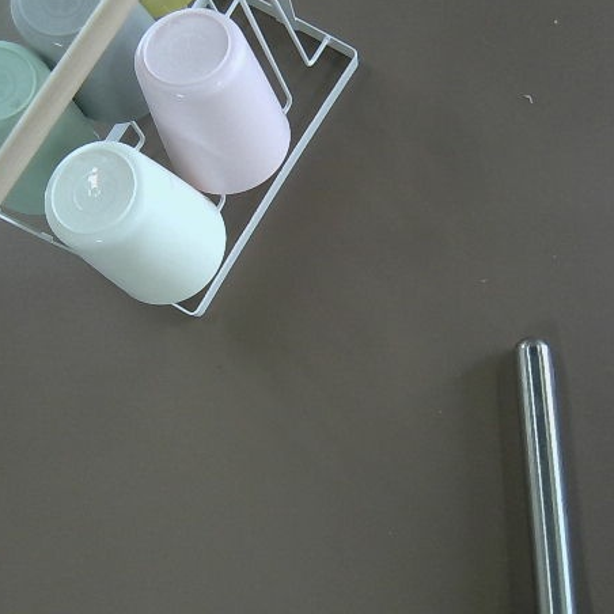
### From the camera, how far is the cup at (219, 117)? Answer in centimeters. Roughly is fine. Number only.
33

### What's the physical length of the cup at (219, 117)? Answer in centimeters. Roughly is fine. Number only.
10

### Would you say the cup at (219, 117) is wider than 10 cm?
Nope

